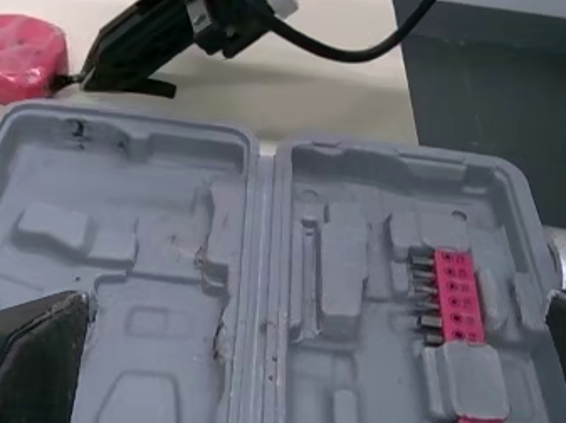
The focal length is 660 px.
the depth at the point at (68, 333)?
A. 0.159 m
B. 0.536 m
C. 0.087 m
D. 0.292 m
C
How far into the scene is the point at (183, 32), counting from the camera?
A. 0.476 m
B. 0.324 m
B
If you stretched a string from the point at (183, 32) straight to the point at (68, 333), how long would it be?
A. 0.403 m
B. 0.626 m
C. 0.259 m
C
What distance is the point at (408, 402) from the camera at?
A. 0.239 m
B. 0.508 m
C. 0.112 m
A
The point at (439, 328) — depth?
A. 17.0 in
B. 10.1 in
B
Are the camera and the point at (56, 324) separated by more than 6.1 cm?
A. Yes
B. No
A
